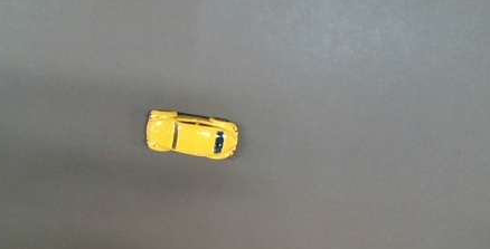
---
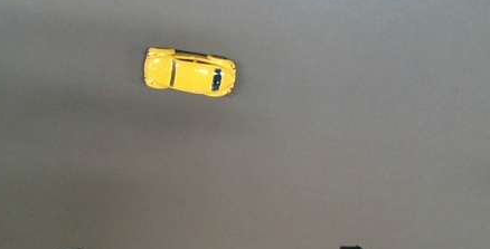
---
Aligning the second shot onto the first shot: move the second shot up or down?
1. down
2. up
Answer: 1
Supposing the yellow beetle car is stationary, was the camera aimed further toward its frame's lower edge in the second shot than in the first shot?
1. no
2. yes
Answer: 2
